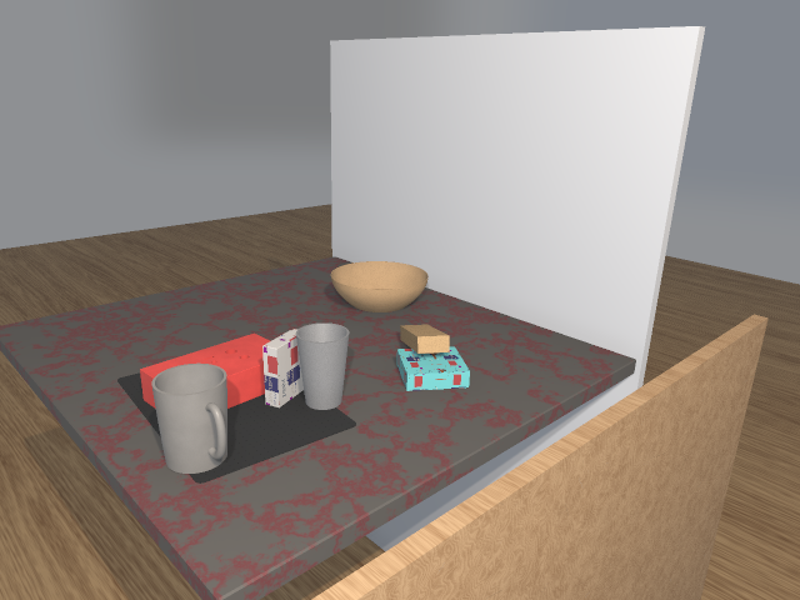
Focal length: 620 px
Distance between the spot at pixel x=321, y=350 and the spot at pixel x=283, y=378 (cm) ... 8.2
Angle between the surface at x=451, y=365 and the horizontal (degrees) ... 1
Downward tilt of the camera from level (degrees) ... 19
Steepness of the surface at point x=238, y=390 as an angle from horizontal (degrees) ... 90
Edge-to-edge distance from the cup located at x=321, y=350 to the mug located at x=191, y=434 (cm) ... 12.3
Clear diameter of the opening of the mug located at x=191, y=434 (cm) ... 7.7
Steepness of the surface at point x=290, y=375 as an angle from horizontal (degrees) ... 90
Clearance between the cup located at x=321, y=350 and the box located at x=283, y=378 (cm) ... 0.9
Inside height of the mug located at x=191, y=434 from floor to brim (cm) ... 9.8
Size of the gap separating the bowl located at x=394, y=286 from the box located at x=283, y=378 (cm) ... 29.7
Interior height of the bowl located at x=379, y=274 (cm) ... 5.4
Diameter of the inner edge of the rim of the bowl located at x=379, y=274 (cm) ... 19.9
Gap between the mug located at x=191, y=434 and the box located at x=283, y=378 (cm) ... 10.2
